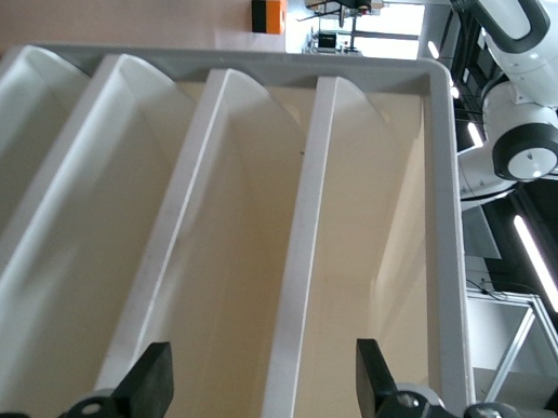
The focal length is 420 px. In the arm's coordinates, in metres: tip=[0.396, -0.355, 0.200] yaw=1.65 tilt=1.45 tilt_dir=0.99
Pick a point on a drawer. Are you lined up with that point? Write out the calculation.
Drawer: pixel (300, 292)
Spot straight below the gripper: (265, 357)
Error right in the picture ≈ 0.029 m
Error up in the picture ≈ 0.006 m
Picture right, in the arm's axes = (cos(yaw), sin(yaw)) = (cos(1.65), sin(1.65)) = (-0.079, 0.997)
Picture up, in the arm's axes = (-sin(yaw), cos(yaw)) = (-0.997, -0.079)
Move = error right · picture right + error up · picture up = 0.029 · (-0.079, 0.997) + 0.006 · (-0.997, -0.079) = (-0.008, 0.028) m
Target = tip + move = (0.396, -0.355) + (-0.008, 0.028) = (0.388, -0.327) m
Distance to move = √((-0.008)² + 0.028²) = 0.029 m
Lined up (within 0.02 m)? 0.029 ≥ 0.02, so no
